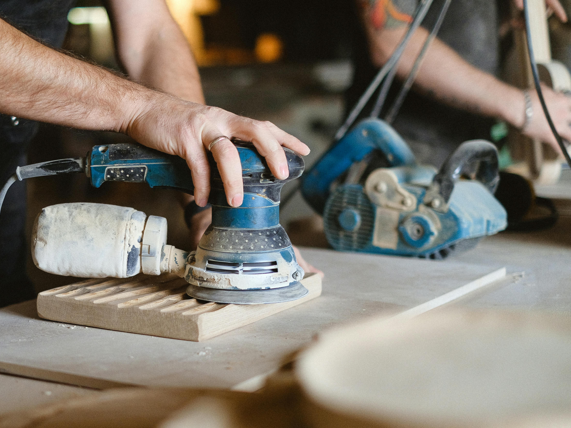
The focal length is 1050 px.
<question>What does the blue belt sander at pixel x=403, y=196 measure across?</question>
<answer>For the blue belt sander at pixel x=403, y=196, the width is 0.15 m.</answer>
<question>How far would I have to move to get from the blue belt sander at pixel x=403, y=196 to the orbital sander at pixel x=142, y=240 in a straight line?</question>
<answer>The 3D distance between the blue belt sander at pixel x=403, y=196 and the orbital sander at pixel x=142, y=240 comes to 0.45 m.</answer>
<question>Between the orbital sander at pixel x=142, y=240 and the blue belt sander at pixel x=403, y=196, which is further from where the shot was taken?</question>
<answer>Out of the blue belt sander at pixel x=403, y=196 and the orbital sander at pixel x=142, y=240, the one further from the camera is the blue belt sander.</answer>
